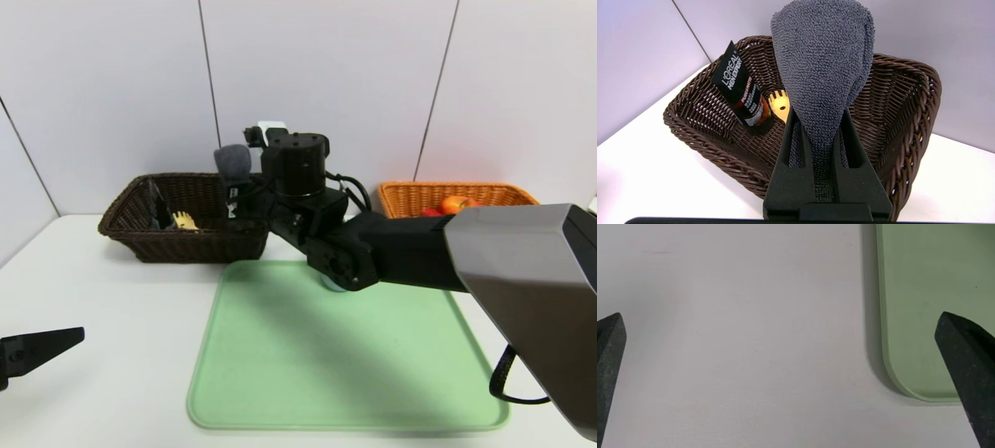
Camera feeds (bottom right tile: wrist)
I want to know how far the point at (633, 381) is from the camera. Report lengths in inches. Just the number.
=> 9
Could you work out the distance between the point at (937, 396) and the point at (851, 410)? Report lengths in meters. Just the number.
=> 0.07
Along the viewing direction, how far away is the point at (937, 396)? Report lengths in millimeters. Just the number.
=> 308
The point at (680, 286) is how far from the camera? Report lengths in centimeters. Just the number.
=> 26
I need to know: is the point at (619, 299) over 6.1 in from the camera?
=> Yes.
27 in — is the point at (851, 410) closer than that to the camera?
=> Yes.
